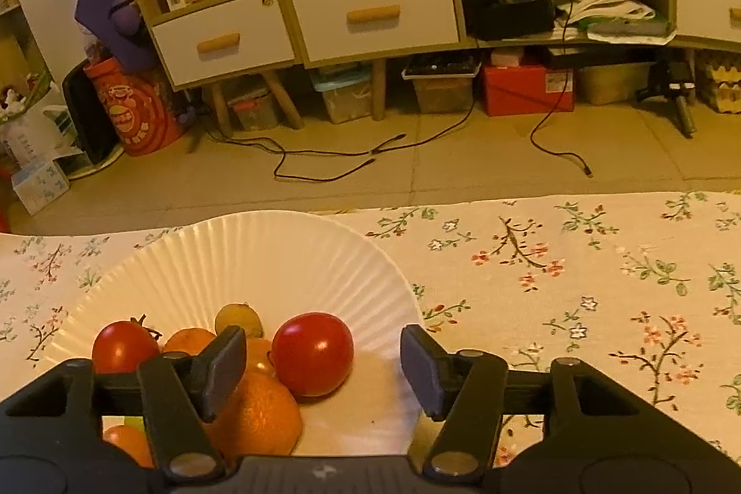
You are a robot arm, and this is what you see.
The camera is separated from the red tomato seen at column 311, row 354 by 17.5 centimetres.
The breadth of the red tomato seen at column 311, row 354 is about 3.5 centimetres.
